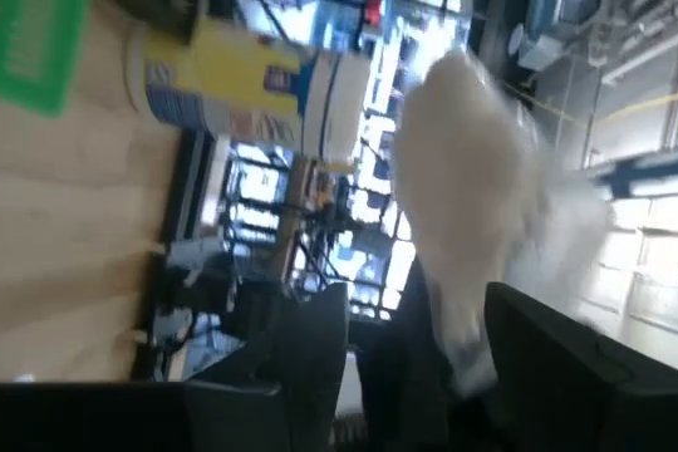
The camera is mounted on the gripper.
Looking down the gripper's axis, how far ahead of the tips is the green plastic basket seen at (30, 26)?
5.3 inches from the fingertips.

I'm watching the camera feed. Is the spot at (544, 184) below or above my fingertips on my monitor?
In the camera image, the spot at (544, 184) is above the fingertips.

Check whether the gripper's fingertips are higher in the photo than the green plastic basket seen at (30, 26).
No.

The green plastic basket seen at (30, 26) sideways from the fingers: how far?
7.6 inches left.

